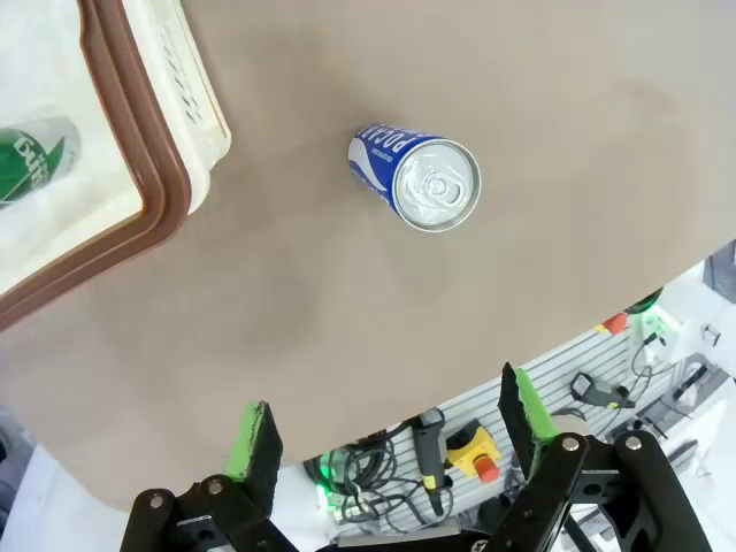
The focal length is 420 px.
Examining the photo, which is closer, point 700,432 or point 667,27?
point 667,27

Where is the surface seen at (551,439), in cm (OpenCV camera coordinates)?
(4.9, 4.2, 10.0)

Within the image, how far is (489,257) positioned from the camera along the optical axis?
403 mm

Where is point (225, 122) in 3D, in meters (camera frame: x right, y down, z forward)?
(-0.110, -0.124, 0.296)

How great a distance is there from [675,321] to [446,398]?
495 millimetres

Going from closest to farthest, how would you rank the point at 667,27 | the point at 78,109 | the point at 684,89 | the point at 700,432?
the point at 78,109
the point at 667,27
the point at 684,89
the point at 700,432

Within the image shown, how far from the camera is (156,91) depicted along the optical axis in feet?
0.367

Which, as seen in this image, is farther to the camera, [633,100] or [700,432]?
[700,432]

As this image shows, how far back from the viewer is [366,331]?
0.407 metres

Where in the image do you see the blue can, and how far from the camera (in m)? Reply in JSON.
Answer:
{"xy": [415, 177], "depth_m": 0.217}

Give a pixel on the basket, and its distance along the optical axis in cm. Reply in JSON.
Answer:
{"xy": [151, 173], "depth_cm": 11.8}

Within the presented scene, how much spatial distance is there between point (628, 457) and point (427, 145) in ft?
0.571

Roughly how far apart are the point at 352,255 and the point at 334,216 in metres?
0.040

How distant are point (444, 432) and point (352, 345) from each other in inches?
15.50

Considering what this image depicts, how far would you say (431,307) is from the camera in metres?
0.413

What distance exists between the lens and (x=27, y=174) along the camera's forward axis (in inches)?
7.54

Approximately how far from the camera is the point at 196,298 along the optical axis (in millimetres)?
352

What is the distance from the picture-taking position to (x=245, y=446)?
0.114m

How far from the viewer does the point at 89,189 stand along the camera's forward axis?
0.928ft

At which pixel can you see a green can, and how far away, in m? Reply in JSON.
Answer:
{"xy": [35, 160], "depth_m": 0.196}
